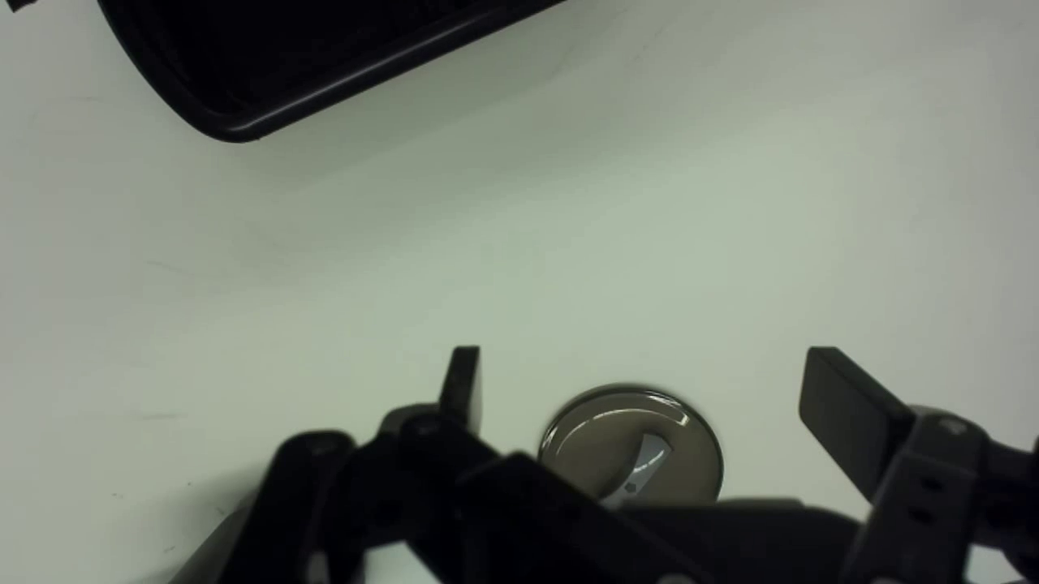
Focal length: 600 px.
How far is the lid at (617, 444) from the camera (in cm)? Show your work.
Actual size ≈ 10.8 cm
Edges: (538, 448), (718, 440)
Size in the image = √((718 - 538)² + (448 - 440)²) = 180 px
Distance = focal length · actual size / size in the image = 600 · 10.8 / 180 = 36.0 cm
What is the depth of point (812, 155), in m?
0.305
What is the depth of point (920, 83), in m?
0.290
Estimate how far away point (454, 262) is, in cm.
34.2
